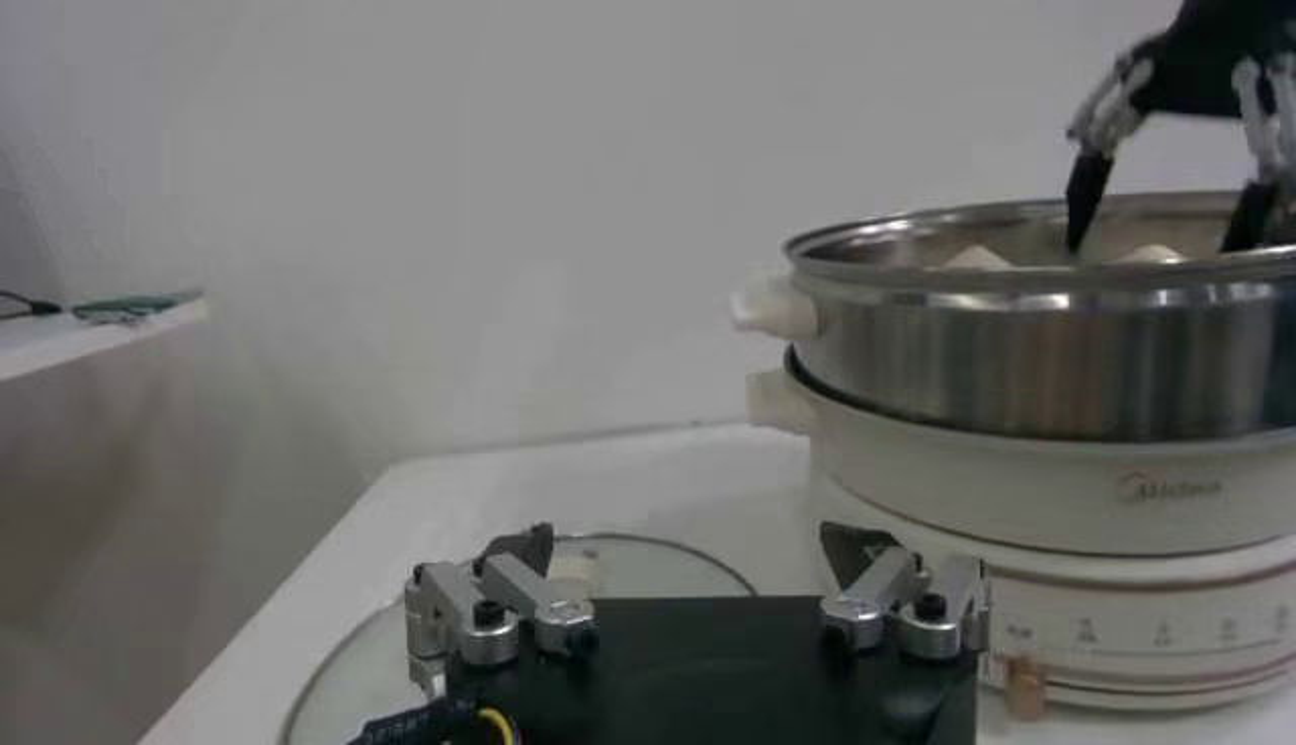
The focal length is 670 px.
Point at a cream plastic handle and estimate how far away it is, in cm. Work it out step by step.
Pixel: (772, 308)
Edges: (732, 307), (817, 307)
Span in pixels = 817 - 732 = 85 px
Actual span ≈ 4.8 cm
Distance from the camera = focal length · actual span / span in pixels = 670 · 4.8 / 85 = 37.8 cm
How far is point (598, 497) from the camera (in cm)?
60.8
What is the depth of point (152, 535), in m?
0.786
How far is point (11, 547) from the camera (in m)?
0.791
